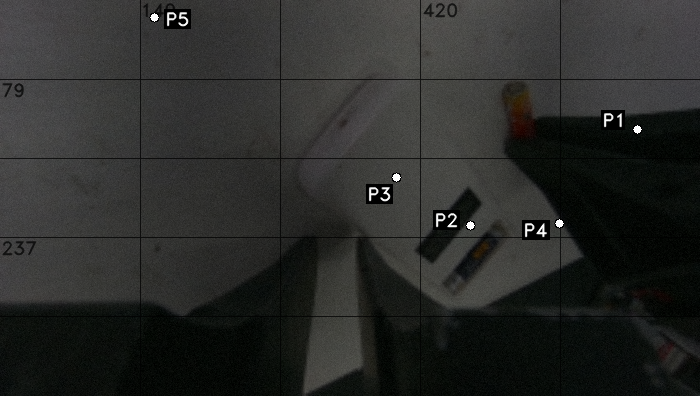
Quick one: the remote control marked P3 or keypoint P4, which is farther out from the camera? keypoint P4
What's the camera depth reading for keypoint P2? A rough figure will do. roughly 17 cm
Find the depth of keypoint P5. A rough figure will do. roughly 9 cm
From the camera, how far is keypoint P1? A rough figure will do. roughly 14 cm
